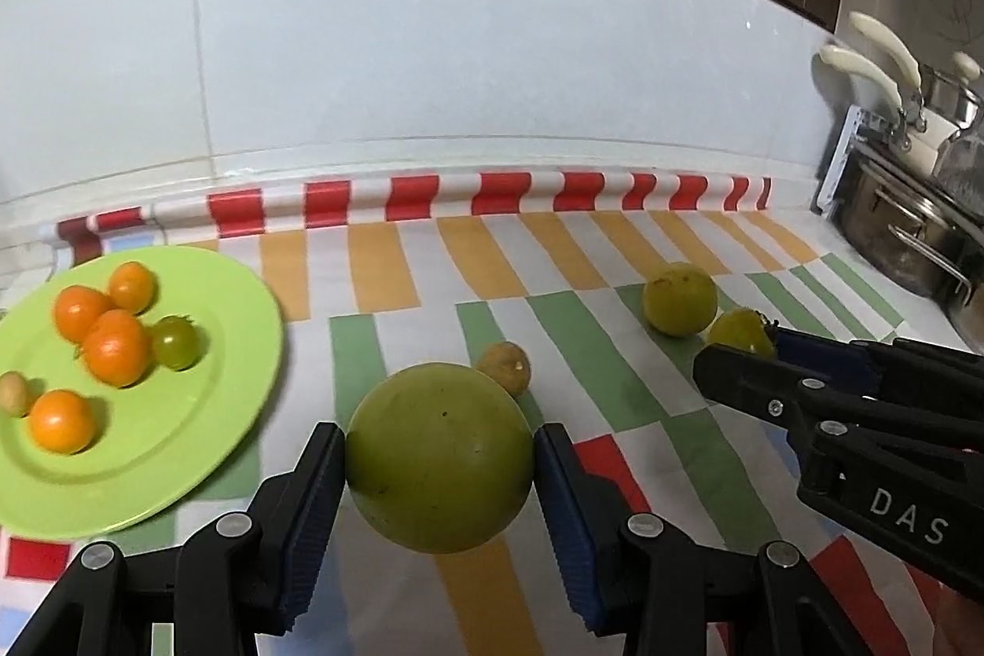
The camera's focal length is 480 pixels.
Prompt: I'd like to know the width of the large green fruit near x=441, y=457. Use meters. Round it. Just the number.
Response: 0.04

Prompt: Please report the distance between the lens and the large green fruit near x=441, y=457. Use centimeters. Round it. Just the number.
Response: 10

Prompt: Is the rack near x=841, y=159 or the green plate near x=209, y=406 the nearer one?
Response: green plate

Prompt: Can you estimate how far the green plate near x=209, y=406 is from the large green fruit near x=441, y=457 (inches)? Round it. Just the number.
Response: 6

